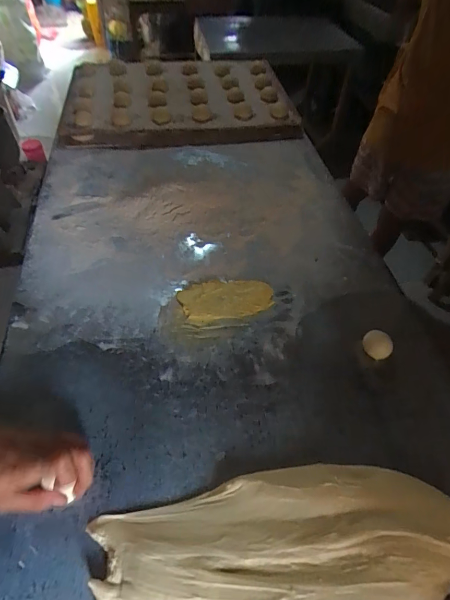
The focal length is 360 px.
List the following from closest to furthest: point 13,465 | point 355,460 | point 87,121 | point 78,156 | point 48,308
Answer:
point 13,465
point 355,460
point 48,308
point 78,156
point 87,121

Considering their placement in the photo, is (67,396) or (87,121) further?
(87,121)

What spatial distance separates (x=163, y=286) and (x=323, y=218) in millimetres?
368

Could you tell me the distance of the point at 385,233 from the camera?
1469 mm

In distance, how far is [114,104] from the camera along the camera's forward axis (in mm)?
1108

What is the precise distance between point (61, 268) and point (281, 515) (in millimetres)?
503

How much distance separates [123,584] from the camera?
0.341 meters

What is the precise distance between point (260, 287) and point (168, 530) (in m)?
0.365

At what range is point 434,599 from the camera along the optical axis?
0.347m

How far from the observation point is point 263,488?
393mm

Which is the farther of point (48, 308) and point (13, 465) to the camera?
point (48, 308)

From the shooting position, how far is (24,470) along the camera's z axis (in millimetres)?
353

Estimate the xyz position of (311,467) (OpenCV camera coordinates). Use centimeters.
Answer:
(10.2, 19.7, 42.0)

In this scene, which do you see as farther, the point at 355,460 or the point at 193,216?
the point at 193,216

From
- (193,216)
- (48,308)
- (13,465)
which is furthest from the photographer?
(193,216)

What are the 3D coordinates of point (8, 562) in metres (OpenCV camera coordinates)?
(-0.216, 0.263, 0.357)

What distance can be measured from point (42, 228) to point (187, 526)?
57.6cm

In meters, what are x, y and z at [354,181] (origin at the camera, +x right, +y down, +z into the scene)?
(0.558, -0.513, 1.544)

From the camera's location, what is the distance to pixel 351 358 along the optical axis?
527 mm

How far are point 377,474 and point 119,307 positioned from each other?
418 millimetres

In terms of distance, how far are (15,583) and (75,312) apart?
0.326 meters

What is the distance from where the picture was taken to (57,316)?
1.770ft

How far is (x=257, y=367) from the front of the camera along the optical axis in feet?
1.657
